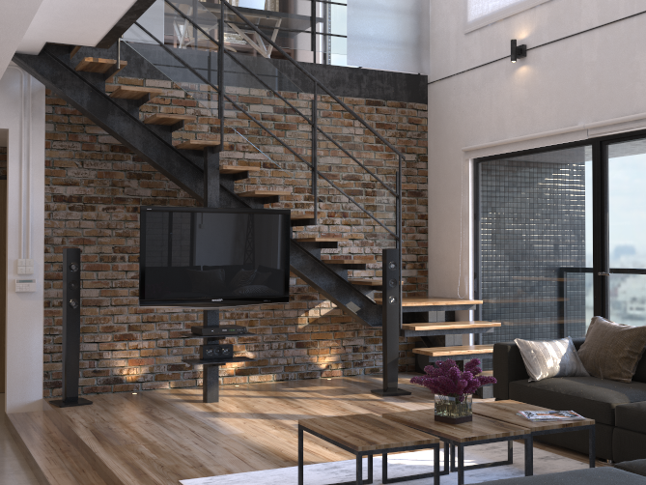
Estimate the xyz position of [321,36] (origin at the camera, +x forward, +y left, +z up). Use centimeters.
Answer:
(816, 2, 197)

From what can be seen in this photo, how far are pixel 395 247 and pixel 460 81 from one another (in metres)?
1.88

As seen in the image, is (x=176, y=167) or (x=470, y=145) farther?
(x=470, y=145)

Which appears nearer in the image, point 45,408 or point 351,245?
point 45,408

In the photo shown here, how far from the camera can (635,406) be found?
179 inches

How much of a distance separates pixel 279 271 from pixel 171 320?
120 cm

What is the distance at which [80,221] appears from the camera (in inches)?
278

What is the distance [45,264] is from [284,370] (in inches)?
91.2

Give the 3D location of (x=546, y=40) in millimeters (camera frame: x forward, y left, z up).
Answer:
(6965, -1824, 1654)

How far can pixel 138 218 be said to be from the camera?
7.28 m

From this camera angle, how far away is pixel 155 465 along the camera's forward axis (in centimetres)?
473

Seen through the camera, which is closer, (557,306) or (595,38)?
(595,38)

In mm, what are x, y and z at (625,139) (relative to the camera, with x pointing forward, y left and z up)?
(6273, -2225, 757)

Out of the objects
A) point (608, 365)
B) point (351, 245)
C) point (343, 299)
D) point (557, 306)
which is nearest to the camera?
point (608, 365)

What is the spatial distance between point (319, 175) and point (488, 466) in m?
3.05

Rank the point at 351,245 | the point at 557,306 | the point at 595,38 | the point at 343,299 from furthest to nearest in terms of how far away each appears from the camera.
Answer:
1. the point at 351,245
2. the point at 343,299
3. the point at 557,306
4. the point at 595,38

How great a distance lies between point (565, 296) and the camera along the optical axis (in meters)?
6.85

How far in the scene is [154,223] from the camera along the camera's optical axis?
6.36m

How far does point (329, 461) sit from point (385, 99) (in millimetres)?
4441

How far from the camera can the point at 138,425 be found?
5818 millimetres

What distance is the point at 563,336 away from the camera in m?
6.87

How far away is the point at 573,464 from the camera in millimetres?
4698

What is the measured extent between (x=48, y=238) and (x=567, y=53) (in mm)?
4408
